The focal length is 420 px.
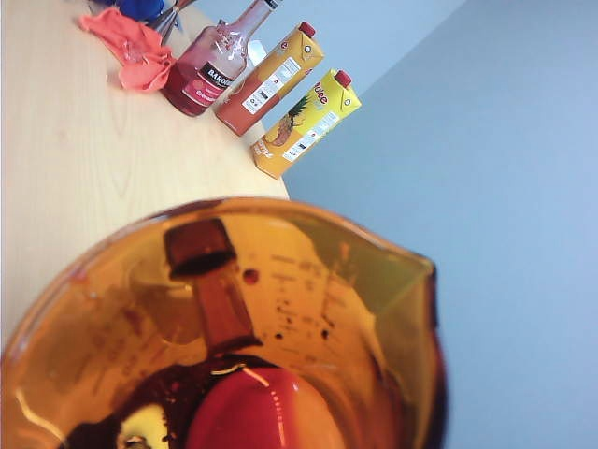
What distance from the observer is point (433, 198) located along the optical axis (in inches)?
74.41

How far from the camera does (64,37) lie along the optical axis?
2.022ft

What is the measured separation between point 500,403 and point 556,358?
0.740ft

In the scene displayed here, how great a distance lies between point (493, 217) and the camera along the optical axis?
1674 millimetres

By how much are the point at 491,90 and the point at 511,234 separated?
2.470 feet

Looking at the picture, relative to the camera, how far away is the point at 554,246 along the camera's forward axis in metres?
1.499

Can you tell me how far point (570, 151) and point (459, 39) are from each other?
0.917 meters

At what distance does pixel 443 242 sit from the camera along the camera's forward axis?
1.745 meters

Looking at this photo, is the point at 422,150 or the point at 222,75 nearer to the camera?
the point at 222,75

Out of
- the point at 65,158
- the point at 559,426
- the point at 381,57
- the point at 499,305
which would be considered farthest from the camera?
the point at 381,57

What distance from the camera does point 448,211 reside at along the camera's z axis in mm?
1805

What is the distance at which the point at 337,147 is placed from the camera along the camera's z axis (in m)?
2.465

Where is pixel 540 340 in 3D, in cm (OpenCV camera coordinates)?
(76.7, 38.2, 138.7)

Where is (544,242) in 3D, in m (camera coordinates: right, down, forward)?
(0.856, 0.070, 1.525)

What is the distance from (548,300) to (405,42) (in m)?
1.548

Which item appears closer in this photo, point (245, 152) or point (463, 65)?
point (245, 152)

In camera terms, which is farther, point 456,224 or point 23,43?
point 456,224

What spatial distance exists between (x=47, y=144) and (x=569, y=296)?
4.964ft

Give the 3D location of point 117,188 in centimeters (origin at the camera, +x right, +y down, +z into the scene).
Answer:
(-22.2, -4.1, 50.6)

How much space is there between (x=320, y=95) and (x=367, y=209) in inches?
53.75

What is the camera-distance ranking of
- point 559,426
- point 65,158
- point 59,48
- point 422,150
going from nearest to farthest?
point 65,158 → point 59,48 → point 559,426 → point 422,150

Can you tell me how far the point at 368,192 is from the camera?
216.1cm

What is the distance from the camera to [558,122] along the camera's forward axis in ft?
5.591
